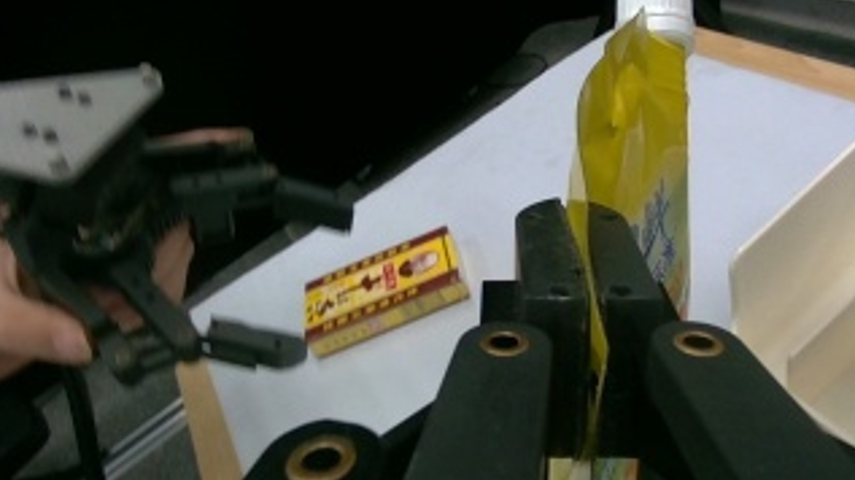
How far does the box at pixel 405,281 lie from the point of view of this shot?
420 mm
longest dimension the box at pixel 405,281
119 mm
